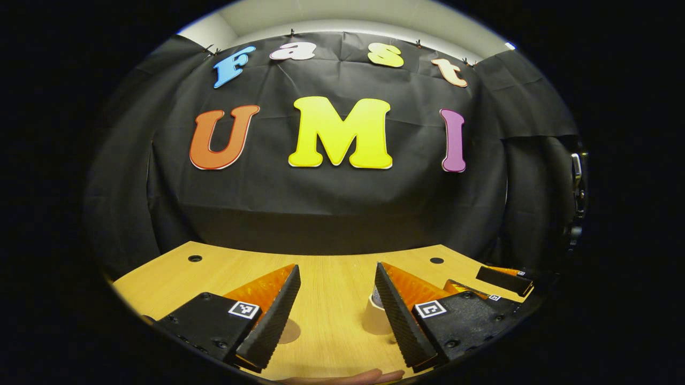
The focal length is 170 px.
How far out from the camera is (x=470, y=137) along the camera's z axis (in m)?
0.567

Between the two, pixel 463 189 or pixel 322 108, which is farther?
pixel 463 189

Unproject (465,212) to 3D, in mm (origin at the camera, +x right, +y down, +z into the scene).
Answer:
(567, 84, 611)

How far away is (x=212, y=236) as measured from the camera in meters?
0.506

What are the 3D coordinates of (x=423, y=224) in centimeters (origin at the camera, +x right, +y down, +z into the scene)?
(32.9, 12.5, 60.2)

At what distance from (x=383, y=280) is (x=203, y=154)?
2.287 ft

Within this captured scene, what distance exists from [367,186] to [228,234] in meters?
0.539

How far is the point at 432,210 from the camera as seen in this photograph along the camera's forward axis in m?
0.597

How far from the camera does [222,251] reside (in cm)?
49.3

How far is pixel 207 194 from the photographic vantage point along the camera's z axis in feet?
1.583

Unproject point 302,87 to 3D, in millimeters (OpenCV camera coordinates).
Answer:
(-141, -467, 518)

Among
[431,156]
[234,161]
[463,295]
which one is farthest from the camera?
[431,156]

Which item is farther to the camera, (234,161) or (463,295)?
(234,161)

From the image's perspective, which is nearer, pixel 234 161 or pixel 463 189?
pixel 234 161

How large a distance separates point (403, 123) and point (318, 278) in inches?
25.90

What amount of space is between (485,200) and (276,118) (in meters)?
0.988

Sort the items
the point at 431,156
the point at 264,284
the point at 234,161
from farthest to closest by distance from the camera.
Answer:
the point at 431,156 → the point at 234,161 → the point at 264,284

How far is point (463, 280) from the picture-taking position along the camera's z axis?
33.7cm

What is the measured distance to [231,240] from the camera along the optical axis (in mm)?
523

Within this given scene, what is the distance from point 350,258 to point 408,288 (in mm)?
504

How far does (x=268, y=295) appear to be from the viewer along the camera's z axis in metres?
0.084

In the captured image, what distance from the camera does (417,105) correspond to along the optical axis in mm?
561

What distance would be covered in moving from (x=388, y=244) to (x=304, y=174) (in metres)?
0.416
